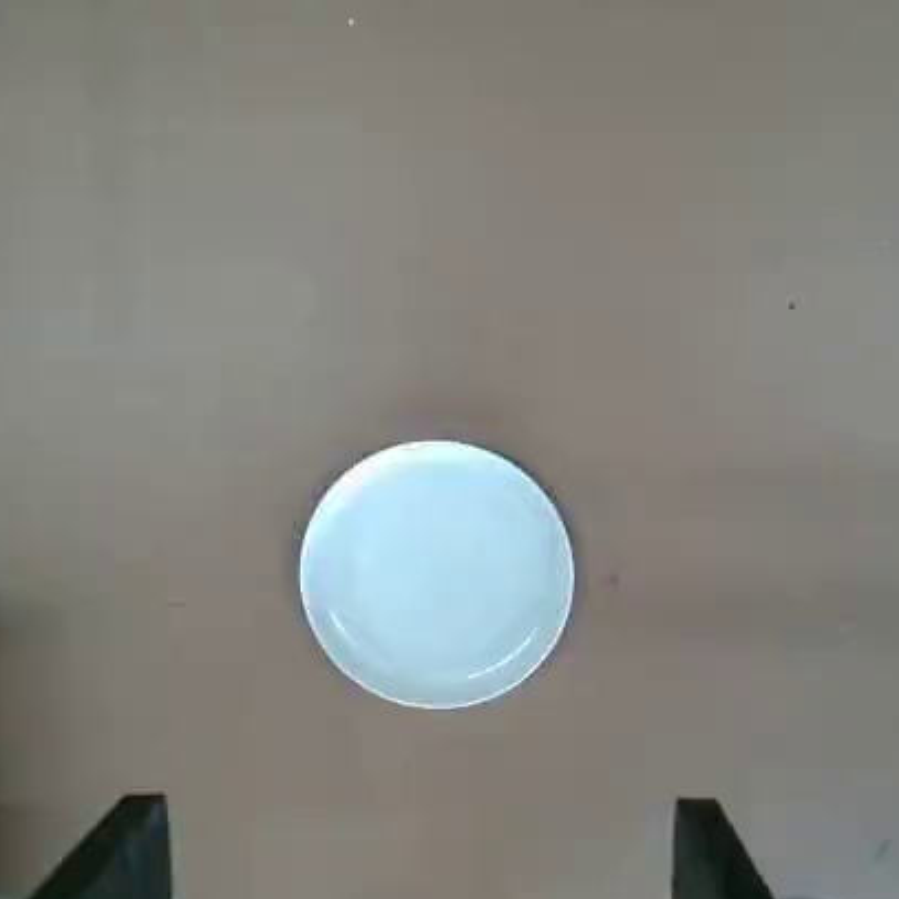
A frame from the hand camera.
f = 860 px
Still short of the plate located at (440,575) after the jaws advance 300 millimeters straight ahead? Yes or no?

Yes.

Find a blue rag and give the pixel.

I can't find the blue rag in this picture.

